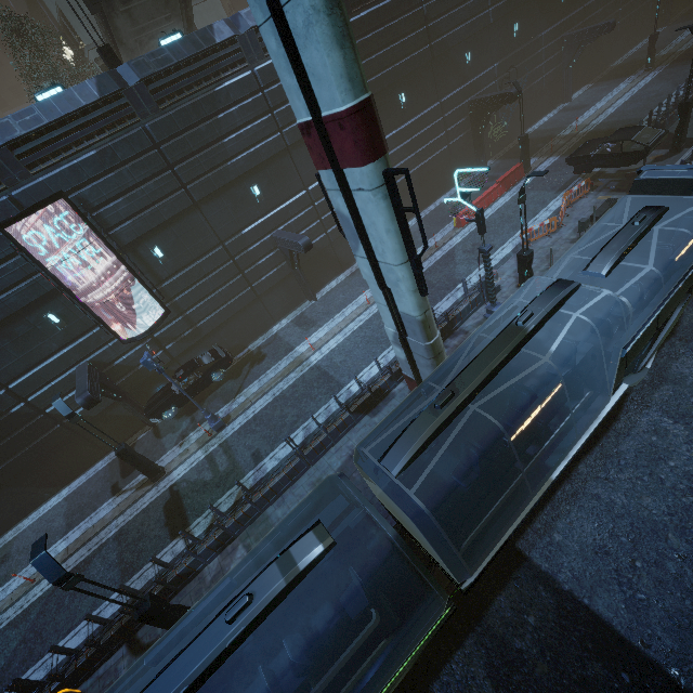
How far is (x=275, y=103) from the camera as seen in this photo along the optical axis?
59.0 feet

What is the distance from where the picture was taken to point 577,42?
1095 inches

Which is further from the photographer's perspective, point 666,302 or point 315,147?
point 666,302

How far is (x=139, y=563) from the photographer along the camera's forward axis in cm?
1346

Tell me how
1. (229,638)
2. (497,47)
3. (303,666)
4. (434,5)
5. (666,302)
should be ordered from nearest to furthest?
(229,638) < (303,666) < (666,302) < (434,5) < (497,47)

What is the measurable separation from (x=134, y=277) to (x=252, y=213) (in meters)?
7.01

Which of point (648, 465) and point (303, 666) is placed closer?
point (303, 666)

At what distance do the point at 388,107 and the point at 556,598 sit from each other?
25394 millimetres

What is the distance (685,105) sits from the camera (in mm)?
17844

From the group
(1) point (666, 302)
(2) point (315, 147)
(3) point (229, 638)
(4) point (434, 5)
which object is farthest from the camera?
(4) point (434, 5)

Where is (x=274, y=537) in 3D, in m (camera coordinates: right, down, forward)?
(-2.51, 6.67, 12.09)

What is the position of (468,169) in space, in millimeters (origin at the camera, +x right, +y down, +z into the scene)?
(4136, -6011, 11766)

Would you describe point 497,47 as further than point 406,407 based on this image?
Yes

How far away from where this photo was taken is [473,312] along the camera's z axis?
16266 millimetres

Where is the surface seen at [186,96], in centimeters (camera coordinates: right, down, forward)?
(-774, -1210, 1680)

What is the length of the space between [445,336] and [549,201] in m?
12.2

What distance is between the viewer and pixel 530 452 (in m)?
9.02

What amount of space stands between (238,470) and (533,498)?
1140cm

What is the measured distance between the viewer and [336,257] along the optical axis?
23.6m

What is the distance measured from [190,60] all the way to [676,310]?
70.6ft

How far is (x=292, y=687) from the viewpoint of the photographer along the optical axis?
6.27m

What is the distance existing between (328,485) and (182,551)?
6156mm

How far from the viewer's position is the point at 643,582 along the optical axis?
867 cm
